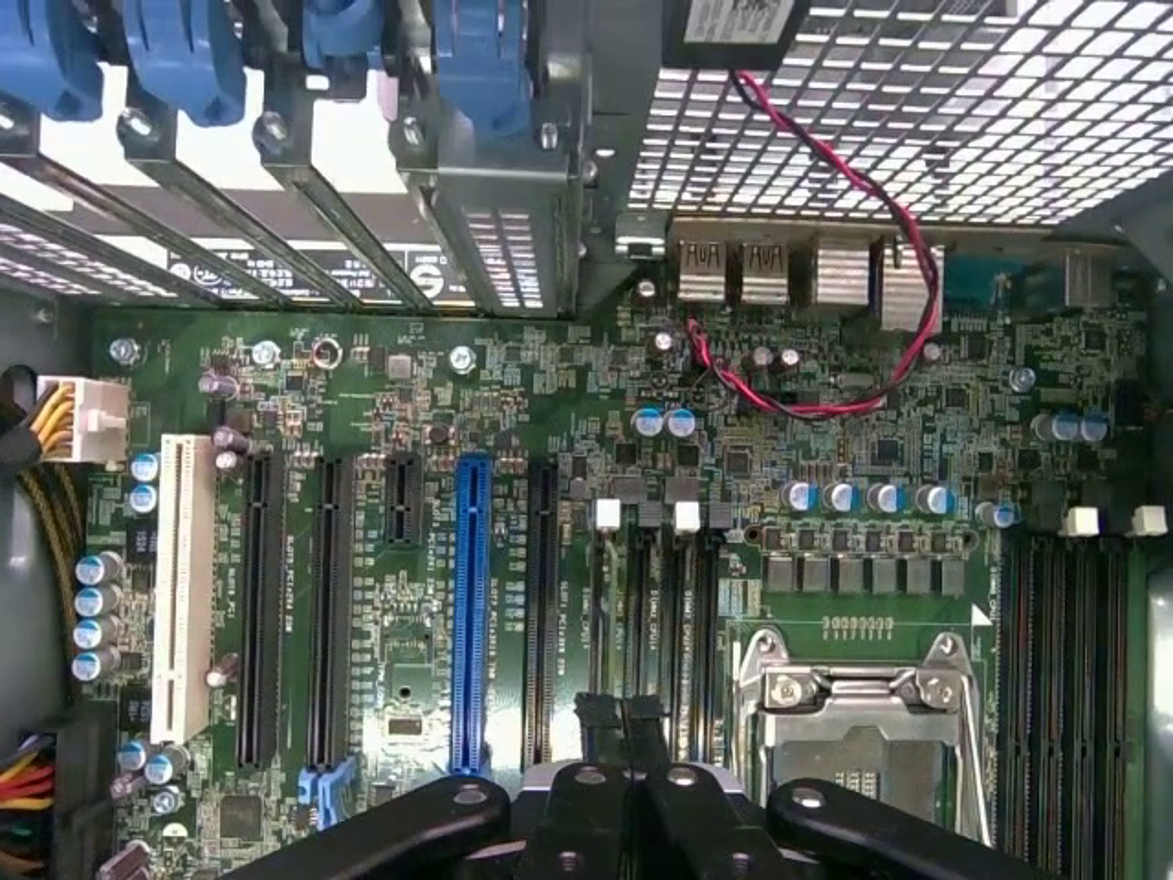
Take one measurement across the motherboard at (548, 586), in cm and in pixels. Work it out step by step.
Actual size ≈ 27.6 cm
Edges: (122, 594), (1036, 578)
Size in the image = √((1036 - 122)² + (594 - 578)²) = 914 px
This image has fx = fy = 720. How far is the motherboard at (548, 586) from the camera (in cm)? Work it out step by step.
Depth = focal length × actual size / size in the image = 720 × 27.6 / 914 = 21.7 cm
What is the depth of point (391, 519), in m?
0.208
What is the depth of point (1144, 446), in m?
0.224
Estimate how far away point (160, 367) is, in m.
0.216
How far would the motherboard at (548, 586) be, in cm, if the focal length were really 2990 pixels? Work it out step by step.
Depth = focal length × actual size / size in the image = 2990 × 27.6 / 914 = 90.3 cm
